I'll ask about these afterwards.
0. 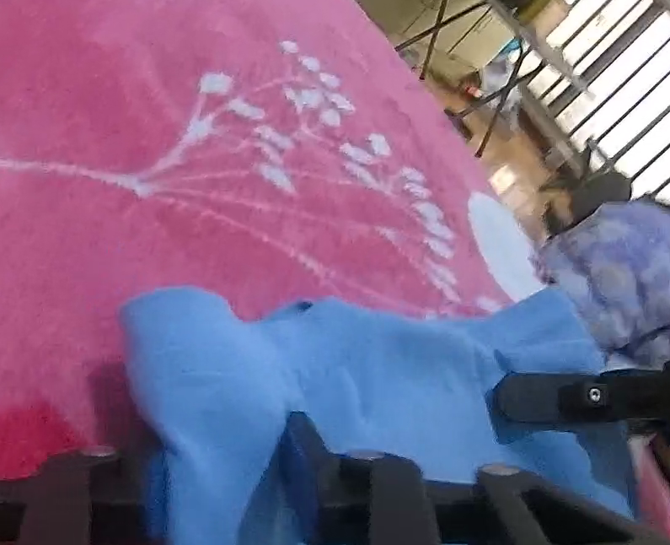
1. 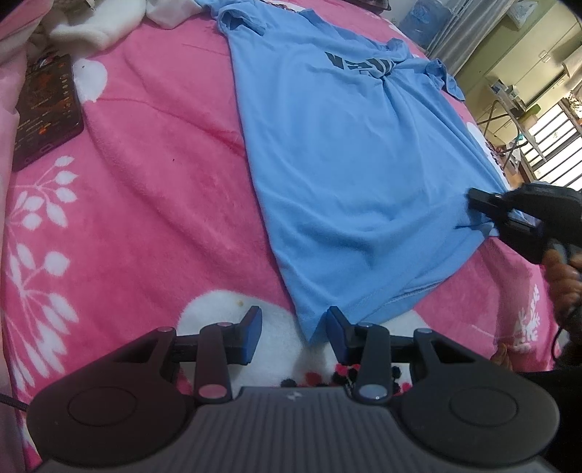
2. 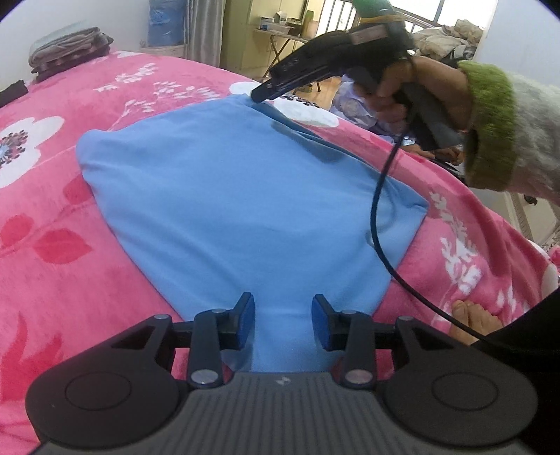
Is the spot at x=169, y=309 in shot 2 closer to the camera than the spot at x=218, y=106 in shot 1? Yes
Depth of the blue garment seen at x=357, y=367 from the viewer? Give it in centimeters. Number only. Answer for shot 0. 17.5
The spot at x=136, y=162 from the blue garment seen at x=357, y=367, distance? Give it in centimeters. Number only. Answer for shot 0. 10.1
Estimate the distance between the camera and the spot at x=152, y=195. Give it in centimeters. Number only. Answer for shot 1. 15.3
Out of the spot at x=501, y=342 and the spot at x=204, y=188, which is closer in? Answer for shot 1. spot at x=204, y=188
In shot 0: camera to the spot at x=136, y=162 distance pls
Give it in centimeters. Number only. 20.2
